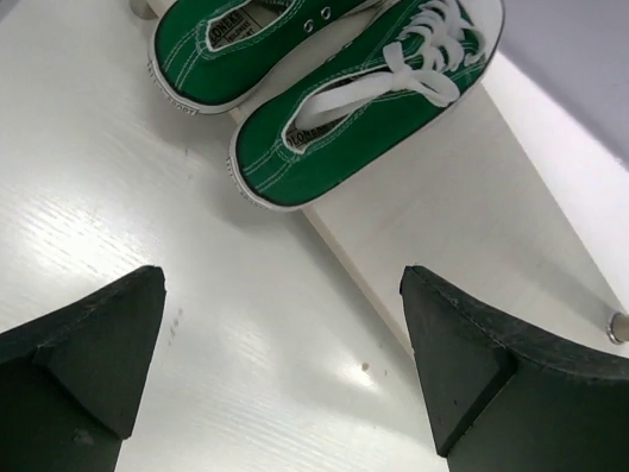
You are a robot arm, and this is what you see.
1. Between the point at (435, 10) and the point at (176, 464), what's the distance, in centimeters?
35.8 centimeters
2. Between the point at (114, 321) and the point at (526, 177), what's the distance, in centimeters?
38.3 centimeters
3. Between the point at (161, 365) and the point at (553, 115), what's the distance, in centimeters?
48.4 centimeters
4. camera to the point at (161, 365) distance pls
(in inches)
12.8 inches
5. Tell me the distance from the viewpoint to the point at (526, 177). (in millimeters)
407 millimeters
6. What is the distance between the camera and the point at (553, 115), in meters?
0.526 meters
